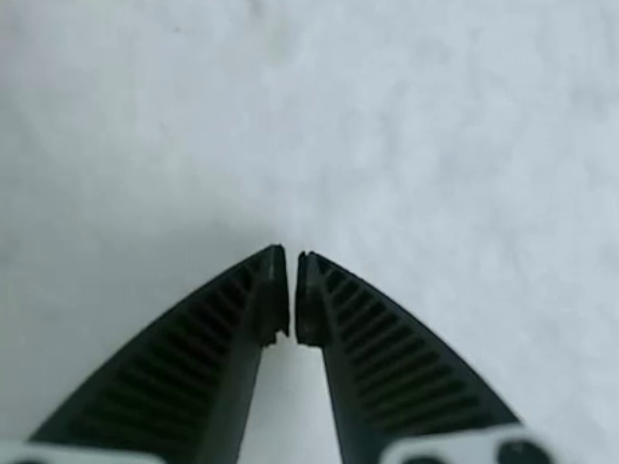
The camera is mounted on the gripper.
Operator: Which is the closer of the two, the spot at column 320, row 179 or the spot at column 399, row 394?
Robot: the spot at column 399, row 394
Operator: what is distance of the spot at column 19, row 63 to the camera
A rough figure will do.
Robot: approx. 0.13 metres
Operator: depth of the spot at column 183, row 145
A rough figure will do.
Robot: approx. 0.13 metres
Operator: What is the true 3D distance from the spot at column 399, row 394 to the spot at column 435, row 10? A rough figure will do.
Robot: approx. 0.08 metres
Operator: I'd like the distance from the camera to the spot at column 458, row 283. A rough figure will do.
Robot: approx. 0.13 metres
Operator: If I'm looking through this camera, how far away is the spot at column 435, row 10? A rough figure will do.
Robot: approx. 0.13 metres
